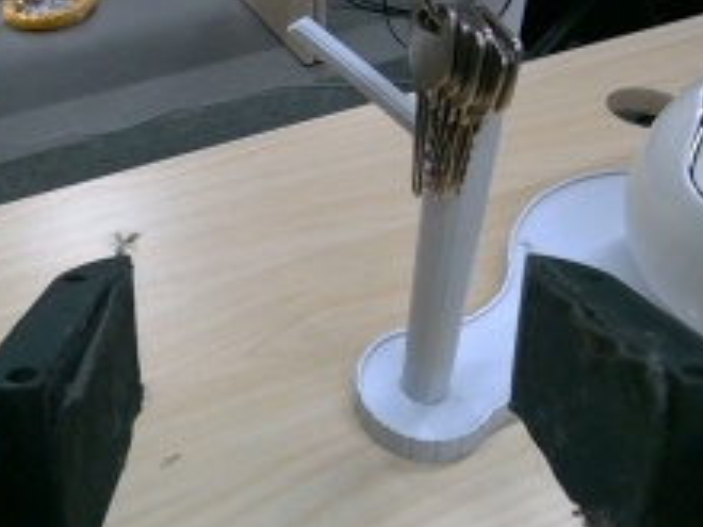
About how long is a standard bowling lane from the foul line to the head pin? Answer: It is about 18 metres, or 60 feet, long.
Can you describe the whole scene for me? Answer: A bunch of keys hangs near the top of a pale post with a sticking-out arm, which rises from a rounded base on a light wood-look table. A smooth, rounded white object sits on the right, and two dark gripper fingers reach in from the sides. Beyond the table there is a grey floor with some cables and a yellow item in the corner.
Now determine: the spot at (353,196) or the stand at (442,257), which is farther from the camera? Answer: The spot at (353,196)
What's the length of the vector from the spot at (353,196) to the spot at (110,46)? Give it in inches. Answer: Approximately 63.5 inches
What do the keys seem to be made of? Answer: Shiny metal
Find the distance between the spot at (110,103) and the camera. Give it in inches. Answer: Approximately 62.2 inches
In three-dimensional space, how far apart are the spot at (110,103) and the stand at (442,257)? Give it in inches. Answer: Approximately 60.2 inches
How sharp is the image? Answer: A bit soft and low-resolution
